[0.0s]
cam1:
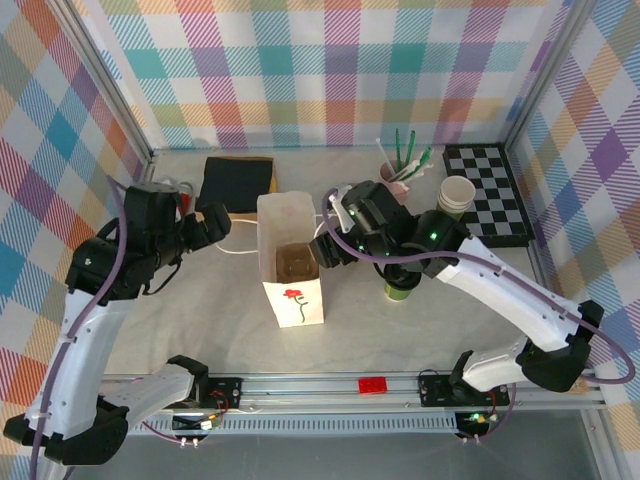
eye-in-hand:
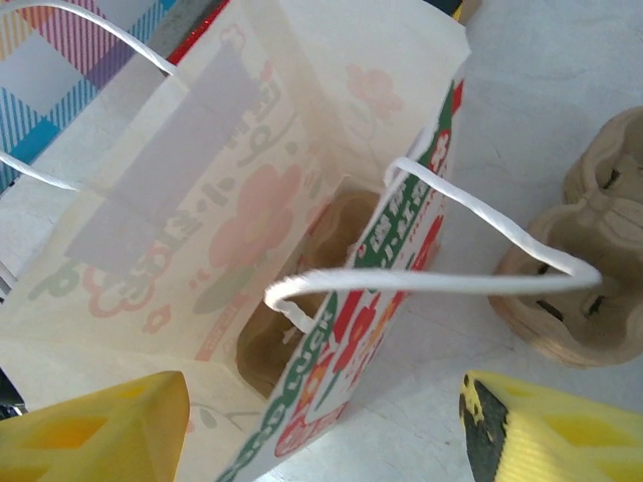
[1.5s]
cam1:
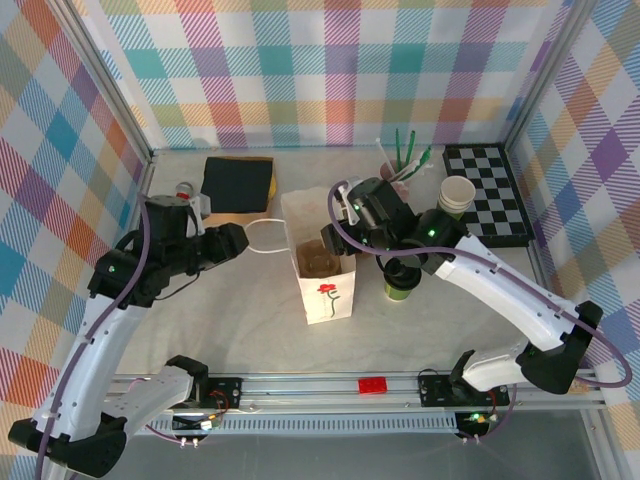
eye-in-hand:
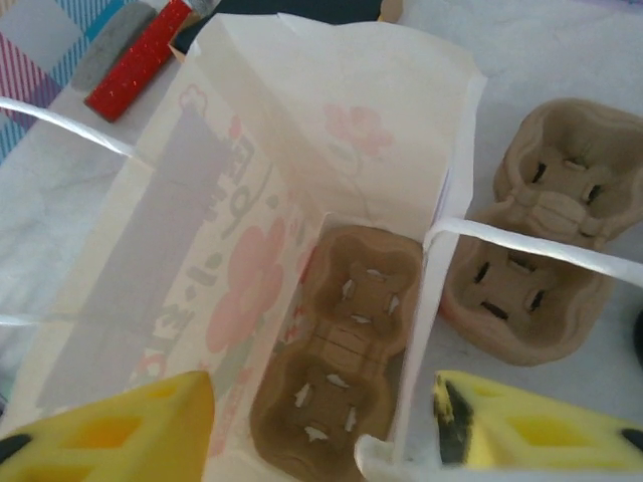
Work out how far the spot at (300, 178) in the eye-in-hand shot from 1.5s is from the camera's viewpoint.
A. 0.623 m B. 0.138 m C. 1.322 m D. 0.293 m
D
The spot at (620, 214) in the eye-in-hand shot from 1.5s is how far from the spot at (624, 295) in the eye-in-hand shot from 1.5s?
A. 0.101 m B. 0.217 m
A
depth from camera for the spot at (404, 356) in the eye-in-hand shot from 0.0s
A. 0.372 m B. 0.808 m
A
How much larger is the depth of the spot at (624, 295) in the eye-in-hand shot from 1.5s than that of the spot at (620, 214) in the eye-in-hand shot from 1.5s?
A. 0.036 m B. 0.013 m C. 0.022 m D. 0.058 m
D
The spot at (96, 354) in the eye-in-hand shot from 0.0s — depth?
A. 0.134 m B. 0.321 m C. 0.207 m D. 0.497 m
C
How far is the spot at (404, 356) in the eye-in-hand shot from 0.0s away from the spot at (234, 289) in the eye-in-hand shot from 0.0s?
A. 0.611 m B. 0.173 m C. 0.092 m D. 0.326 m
B
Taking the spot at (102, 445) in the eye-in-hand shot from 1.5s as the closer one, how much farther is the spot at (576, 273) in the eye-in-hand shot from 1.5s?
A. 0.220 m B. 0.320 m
A
